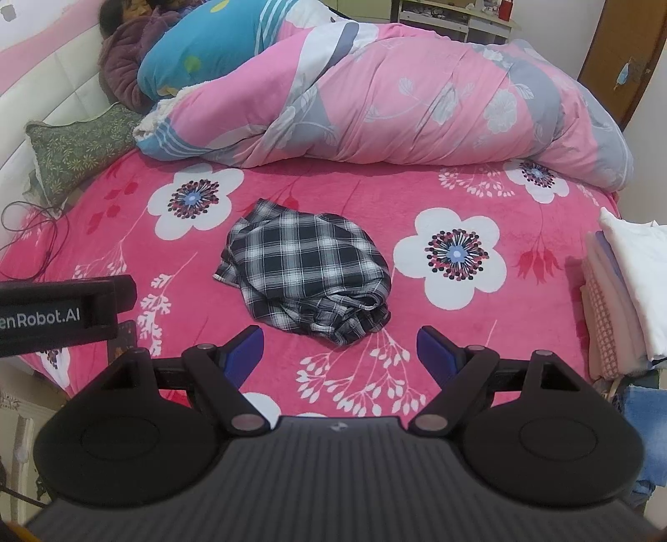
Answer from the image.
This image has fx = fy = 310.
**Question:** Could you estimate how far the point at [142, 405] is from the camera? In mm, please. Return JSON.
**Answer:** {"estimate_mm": 60}

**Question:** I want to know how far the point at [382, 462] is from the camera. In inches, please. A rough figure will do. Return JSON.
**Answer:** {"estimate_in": 2}

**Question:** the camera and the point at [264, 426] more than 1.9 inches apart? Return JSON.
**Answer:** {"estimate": true}

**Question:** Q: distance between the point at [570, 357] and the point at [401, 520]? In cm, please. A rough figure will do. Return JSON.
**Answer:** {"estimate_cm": 70}

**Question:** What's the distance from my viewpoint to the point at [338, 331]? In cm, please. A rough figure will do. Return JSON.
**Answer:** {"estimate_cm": 50}

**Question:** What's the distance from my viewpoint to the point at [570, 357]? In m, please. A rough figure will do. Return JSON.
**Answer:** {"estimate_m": 0.52}

